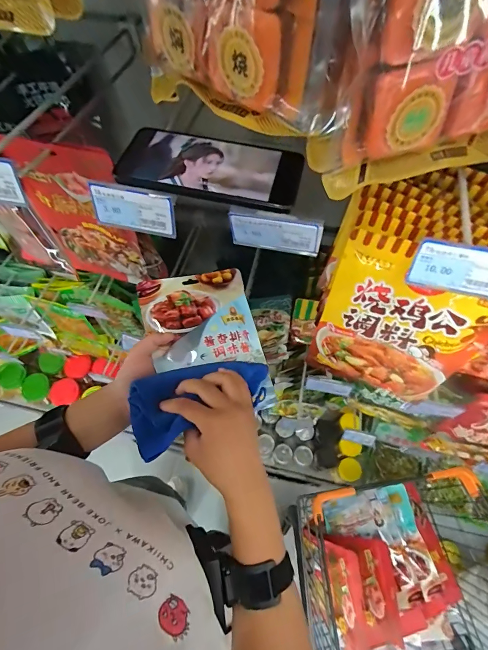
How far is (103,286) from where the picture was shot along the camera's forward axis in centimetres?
81.5

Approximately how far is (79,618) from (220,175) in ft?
1.078

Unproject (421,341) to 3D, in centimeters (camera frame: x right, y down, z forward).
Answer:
(20.8, 1.9, 39.9)

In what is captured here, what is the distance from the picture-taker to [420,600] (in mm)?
658

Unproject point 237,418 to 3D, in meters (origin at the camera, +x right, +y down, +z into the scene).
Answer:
(-0.007, 0.095, 0.343)

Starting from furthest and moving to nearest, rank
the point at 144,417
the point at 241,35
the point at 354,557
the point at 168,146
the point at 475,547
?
the point at 475,547
the point at 354,557
the point at 144,417
the point at 168,146
the point at 241,35

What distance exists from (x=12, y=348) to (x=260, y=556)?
127.1 cm

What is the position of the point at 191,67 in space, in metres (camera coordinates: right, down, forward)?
(-0.041, -0.202, 0.265)

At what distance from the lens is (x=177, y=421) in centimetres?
36.4

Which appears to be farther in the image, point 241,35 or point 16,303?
point 16,303

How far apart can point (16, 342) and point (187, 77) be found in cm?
127.3

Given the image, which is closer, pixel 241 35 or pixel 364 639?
pixel 241 35

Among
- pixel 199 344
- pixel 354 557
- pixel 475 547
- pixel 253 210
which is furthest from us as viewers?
pixel 475 547

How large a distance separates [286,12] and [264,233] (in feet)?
0.489

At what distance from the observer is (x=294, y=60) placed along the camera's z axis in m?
0.243

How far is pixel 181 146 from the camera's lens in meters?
0.329

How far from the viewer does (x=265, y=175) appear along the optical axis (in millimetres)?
309

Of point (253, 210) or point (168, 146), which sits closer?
point (253, 210)

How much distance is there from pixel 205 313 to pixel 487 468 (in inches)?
34.15

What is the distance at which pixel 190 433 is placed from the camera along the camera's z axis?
36.5cm

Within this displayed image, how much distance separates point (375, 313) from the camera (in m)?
0.401

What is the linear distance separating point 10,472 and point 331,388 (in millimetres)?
491

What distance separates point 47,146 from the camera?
1.280 feet
